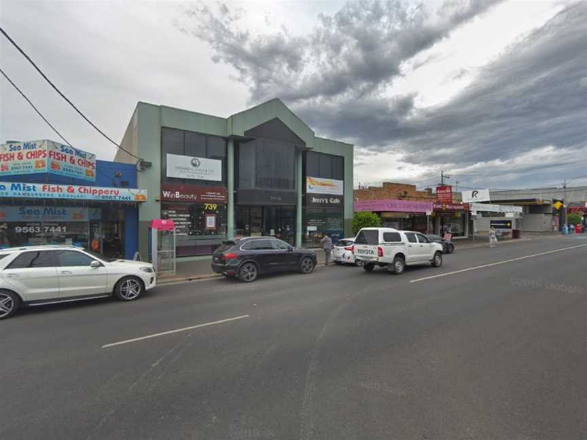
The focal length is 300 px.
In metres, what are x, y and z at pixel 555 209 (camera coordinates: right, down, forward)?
(41.72, -1.68, 47.28)

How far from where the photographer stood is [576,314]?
6332 mm

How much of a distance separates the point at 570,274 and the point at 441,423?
12.3 metres

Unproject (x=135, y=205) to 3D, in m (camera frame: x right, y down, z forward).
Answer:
(-7.69, -0.71, 14.46)

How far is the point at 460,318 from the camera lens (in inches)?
239

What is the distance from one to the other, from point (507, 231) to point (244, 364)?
40863mm

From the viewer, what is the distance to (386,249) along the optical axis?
450 inches

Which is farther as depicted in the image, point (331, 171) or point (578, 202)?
point (578, 202)

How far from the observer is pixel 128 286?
802 cm

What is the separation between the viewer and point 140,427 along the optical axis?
2.89 metres

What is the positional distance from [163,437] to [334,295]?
5.81 metres

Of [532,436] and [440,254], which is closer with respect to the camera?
[532,436]

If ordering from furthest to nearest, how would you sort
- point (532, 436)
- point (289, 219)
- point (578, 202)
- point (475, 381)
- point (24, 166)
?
1. point (578, 202)
2. point (289, 219)
3. point (24, 166)
4. point (475, 381)
5. point (532, 436)

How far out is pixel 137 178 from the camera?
14.8 meters

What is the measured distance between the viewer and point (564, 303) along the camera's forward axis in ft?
23.5

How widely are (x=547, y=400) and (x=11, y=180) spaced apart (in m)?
17.1

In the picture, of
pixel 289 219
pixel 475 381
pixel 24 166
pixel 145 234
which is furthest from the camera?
pixel 289 219

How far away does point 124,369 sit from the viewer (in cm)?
407

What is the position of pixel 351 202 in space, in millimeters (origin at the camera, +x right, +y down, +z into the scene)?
(4437, -1323, 22672)

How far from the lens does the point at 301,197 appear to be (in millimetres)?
19984

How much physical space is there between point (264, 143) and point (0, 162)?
38.8 feet

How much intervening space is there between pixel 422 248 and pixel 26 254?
521 inches

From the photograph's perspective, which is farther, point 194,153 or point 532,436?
point 194,153
